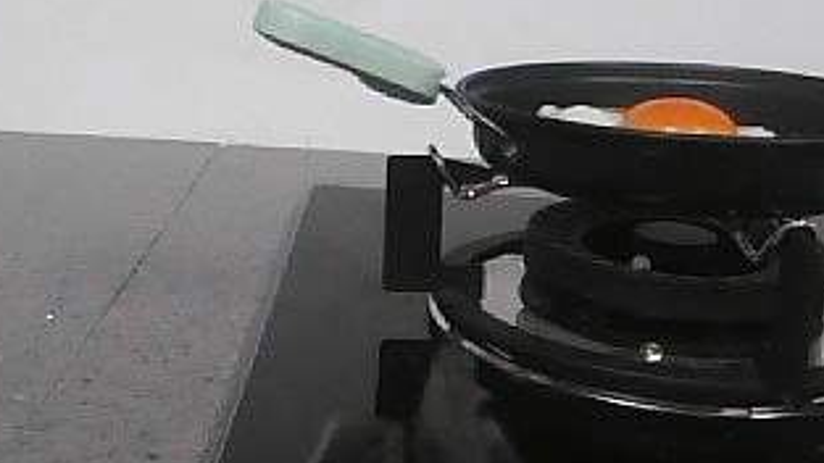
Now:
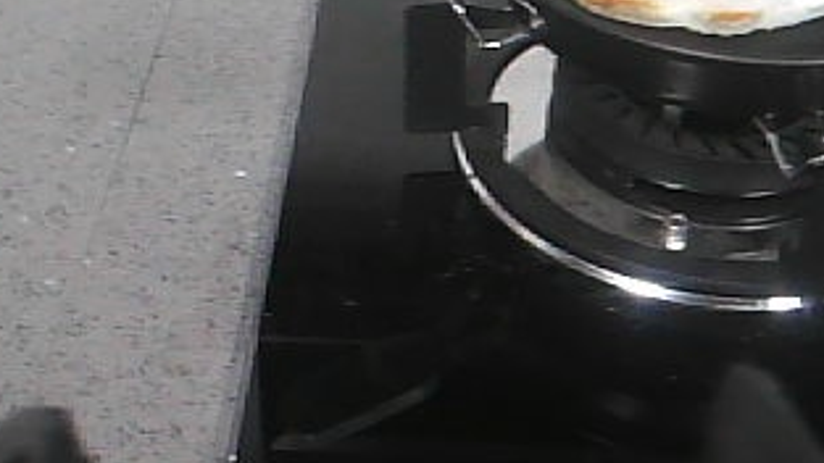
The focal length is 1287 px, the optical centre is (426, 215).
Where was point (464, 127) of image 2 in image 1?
[439, 288]
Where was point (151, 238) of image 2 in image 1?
[125, 371]
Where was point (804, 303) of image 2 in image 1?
[785, 414]
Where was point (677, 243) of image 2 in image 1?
[654, 363]
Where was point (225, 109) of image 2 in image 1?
[203, 297]
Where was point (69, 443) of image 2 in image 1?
on the gripper
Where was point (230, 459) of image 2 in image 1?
out of view
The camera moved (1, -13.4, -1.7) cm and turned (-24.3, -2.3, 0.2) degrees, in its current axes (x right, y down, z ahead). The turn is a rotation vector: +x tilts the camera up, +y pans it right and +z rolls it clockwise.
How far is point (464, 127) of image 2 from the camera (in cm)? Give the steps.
Match in image 1: (439, 288)
Lens distortion: small
Corrected for the turn = (439, 288) rotated by (24.3, 2.3, -0.2) degrees = (494, -281)
Shift in y = -281 - 127 = -408 px
Pixels from centre = -281 - 215 = -496 px
Depth = (focal length * move down - pixels from centre * move ahead) / shift = (1287 * (-13.4) - (-496) * (-1.7)) / (-408) = (-17245.8 - 843.2) / (-408) = -18089 / (-408) = 44.3 cm
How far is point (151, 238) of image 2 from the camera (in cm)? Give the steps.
Match in image 1: (125, 371)
Lens distortion: small
Corrected for the turn = (125, 371) rotated by (24.3, 2.3, -0.2) degrees = (168, -186)
Shift in y = -186 - 238 = -424 px
Pixels from centre = -186 - 215 = -401 px
Depth = (focal length * move down - pixels from centre * move ahead) / shift = (1287 * (-13.4) - (-401) * (-1.7)) / (-424) = (-17245.8 - 681.7) / (-424) = -17927.5 / (-424) = 42.3 cm
